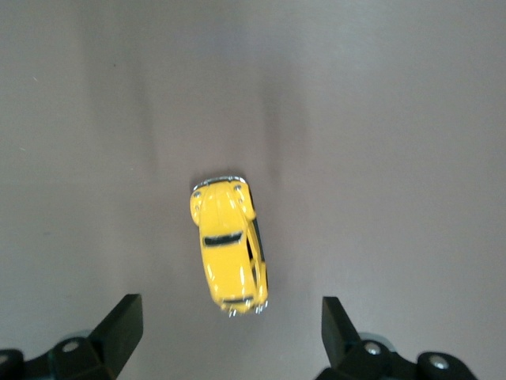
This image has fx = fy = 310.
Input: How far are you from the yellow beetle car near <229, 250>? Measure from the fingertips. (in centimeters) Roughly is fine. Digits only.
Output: 5
